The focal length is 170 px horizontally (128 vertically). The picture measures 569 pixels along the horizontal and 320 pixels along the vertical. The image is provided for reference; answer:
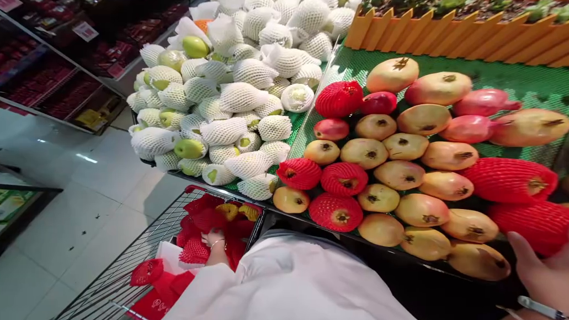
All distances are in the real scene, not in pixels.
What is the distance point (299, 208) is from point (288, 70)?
46.6 centimetres

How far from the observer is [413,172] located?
38.4 centimetres

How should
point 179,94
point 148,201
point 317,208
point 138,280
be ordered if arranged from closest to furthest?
1. point 317,208
2. point 179,94
3. point 138,280
4. point 148,201

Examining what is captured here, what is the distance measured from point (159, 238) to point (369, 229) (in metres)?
0.849

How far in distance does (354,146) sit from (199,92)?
0.417m

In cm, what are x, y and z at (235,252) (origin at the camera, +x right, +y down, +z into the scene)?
(-19.2, 47.2, 64.6)

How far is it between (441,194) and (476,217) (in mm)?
78

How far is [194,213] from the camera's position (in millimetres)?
737

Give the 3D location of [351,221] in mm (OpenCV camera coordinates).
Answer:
(130, 163, 371)

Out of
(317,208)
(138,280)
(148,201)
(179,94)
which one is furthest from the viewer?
(148,201)

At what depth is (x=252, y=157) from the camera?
450 mm

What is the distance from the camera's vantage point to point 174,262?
0.698m

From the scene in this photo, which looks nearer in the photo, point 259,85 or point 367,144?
point 367,144

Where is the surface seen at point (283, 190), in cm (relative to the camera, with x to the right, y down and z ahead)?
(-0.5, 9.7, 41.9)

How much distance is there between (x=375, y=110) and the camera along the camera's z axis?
451mm

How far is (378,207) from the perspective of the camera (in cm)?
39.3

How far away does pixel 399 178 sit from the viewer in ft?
1.281

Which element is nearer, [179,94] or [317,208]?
[317,208]

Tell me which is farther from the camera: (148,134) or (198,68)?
(198,68)

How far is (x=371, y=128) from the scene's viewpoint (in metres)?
0.428

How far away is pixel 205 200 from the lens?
80.0 centimetres

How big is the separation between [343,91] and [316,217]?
35.9 cm

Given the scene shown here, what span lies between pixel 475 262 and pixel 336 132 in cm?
41.3
